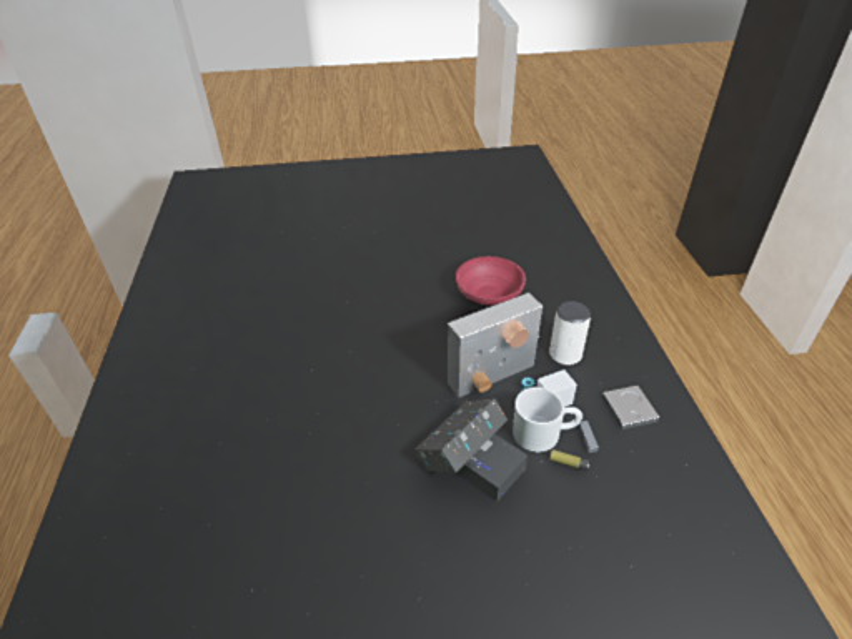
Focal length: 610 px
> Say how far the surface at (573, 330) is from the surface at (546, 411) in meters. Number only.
0.17
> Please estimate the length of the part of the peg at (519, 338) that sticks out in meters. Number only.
0.03
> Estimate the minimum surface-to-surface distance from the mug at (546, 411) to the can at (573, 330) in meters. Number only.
0.15
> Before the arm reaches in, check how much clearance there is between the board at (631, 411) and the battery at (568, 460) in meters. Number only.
0.11
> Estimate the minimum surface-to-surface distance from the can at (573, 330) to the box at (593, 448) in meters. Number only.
0.15
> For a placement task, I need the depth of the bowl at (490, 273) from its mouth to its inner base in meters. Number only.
0.05
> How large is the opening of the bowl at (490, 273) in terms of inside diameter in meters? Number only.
0.15
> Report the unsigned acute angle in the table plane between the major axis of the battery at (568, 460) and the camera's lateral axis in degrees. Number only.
21
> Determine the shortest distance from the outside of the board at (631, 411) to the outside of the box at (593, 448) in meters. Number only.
0.06
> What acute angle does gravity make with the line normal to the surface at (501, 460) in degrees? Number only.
0
